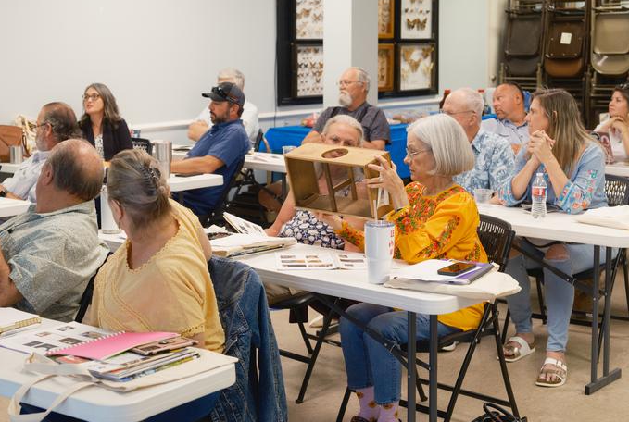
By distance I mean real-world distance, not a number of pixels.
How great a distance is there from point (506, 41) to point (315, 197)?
9048 millimetres

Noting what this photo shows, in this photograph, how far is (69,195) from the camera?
3120mm

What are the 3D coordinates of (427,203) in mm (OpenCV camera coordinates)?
(434, -30, 3629)

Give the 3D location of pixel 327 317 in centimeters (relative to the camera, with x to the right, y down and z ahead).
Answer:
(5, 45, 395)

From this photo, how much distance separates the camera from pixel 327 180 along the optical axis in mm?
3607

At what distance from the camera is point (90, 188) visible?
3139mm

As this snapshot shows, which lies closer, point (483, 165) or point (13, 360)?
point (13, 360)

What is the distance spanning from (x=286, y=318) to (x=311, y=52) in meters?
4.81

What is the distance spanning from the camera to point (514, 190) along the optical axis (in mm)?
4764

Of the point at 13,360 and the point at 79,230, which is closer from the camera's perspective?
the point at 13,360

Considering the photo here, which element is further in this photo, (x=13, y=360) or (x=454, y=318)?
(x=454, y=318)

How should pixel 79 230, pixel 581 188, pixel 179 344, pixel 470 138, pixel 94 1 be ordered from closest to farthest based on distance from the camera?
pixel 179 344 → pixel 79 230 → pixel 581 188 → pixel 470 138 → pixel 94 1

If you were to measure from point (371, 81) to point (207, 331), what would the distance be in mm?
5501

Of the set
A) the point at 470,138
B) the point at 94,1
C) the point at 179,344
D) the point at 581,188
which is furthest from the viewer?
the point at 94,1

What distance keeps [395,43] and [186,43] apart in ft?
9.72

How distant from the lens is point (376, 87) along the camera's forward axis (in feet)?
26.4

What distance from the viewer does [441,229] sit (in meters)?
3.50

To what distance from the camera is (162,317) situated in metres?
2.58

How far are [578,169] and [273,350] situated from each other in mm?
2403

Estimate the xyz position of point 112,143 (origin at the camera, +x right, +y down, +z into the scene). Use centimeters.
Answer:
(-139, -46, 646)

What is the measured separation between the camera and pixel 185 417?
2563 mm

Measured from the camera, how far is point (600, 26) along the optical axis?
441 inches

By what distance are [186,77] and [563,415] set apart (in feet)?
18.5
